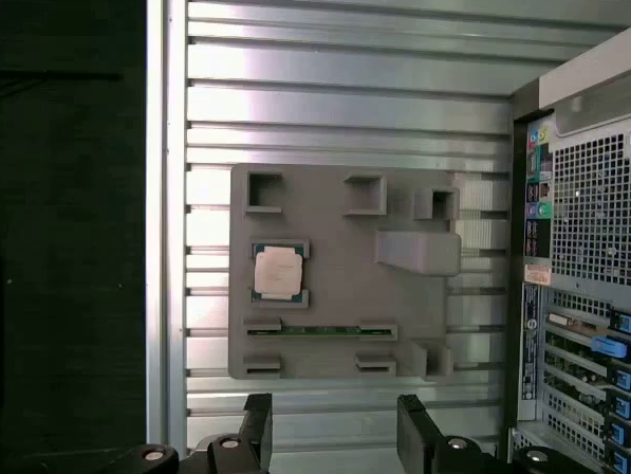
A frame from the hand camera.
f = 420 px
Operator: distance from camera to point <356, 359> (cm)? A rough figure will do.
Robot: 31
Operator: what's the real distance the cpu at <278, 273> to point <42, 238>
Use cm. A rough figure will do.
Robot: 111
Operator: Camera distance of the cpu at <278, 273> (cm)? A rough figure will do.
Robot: 31
